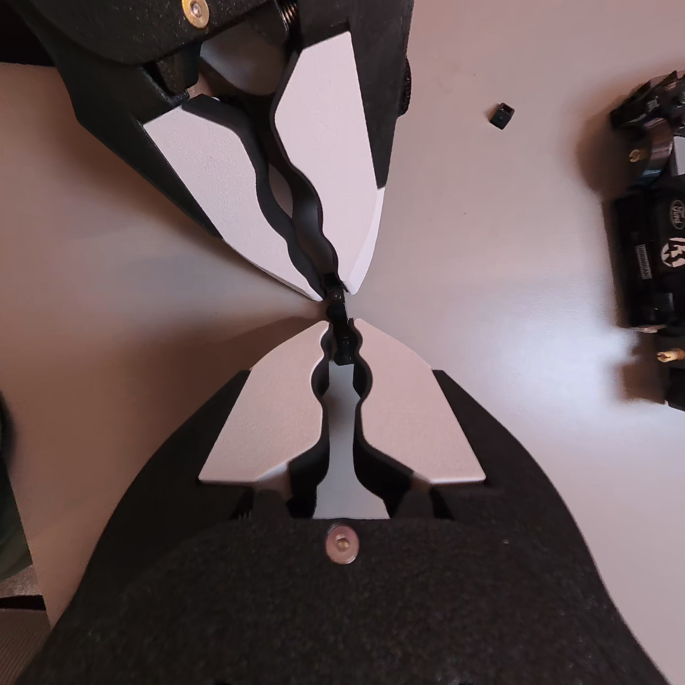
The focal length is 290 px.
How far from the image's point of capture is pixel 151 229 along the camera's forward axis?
15.9cm

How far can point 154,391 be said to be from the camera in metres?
0.17

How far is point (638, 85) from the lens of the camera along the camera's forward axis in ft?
0.46

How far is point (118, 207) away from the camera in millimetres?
158

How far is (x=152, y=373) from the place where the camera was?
167mm

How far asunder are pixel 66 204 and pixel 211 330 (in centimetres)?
10.5

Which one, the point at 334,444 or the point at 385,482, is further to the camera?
the point at 334,444

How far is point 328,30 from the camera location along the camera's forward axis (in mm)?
72

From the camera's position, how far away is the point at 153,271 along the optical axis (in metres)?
0.16

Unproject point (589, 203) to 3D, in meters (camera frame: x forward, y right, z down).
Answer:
(0.146, 0.126, -0.070)

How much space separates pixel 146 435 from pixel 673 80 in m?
0.31

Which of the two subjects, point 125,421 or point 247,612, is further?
point 125,421

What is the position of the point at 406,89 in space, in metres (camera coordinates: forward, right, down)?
(0.130, 0.029, -0.115)

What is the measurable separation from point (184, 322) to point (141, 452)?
0.276 ft

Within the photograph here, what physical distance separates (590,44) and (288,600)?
0.24m

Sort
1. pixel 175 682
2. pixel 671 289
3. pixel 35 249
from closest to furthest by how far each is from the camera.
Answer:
1. pixel 175 682
2. pixel 671 289
3. pixel 35 249

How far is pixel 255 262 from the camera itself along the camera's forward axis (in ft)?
0.41

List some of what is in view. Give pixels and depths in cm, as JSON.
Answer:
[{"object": "small loose black brick", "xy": [502, 118], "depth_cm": 14.0}]
